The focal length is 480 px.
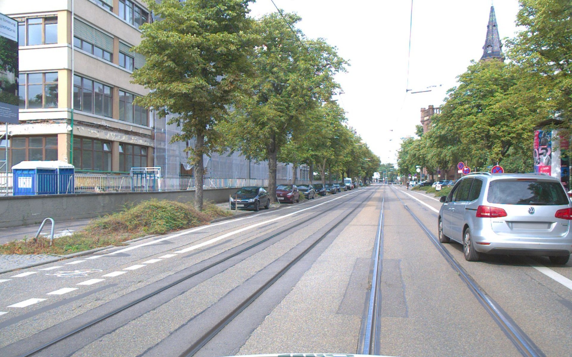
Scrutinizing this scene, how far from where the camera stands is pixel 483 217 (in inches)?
342

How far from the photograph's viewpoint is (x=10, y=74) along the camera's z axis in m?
16.6

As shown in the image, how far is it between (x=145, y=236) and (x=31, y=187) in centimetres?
697

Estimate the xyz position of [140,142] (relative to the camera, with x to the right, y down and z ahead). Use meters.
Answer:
(-13.24, -2.75, 42.43)

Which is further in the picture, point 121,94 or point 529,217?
point 121,94

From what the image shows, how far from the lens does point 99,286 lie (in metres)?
7.47

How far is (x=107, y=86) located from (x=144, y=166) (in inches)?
359

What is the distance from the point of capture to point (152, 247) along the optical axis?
1227 cm

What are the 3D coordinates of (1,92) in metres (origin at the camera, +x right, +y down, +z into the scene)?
(-9.71, -2.66, 16.18)

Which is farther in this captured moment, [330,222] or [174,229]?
[330,222]

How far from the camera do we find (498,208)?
8.45 meters

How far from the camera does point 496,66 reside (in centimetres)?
3726

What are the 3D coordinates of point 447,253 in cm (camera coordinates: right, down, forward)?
(348, 164, 1065)

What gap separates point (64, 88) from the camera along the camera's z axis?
1291 inches

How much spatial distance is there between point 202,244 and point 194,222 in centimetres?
636

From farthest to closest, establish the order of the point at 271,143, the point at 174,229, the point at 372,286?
the point at 271,143, the point at 174,229, the point at 372,286

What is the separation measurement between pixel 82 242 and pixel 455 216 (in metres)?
9.51

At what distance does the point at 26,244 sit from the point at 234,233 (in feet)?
18.5

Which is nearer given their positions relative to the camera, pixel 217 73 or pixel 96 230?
pixel 96 230

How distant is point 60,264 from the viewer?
397 inches

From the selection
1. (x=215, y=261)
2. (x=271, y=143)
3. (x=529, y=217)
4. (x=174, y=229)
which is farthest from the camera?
(x=271, y=143)

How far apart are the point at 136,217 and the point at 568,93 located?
19.8 meters

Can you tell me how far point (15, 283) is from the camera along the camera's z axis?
795 cm
